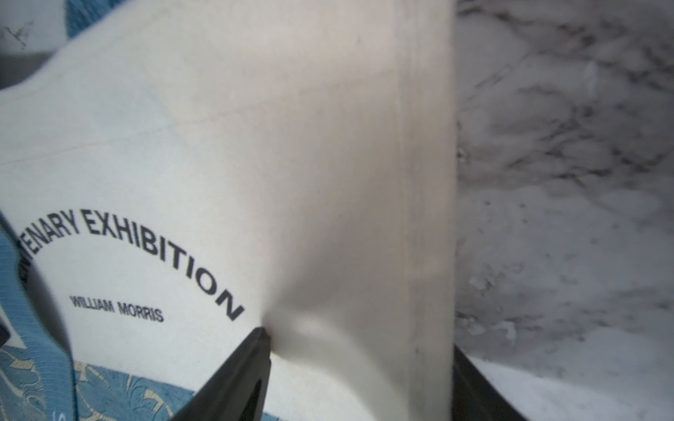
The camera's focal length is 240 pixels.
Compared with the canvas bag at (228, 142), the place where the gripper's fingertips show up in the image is lower.
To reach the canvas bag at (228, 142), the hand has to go left.
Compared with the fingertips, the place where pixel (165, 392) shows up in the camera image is lower.
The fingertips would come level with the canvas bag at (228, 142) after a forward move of 14 millimeters.
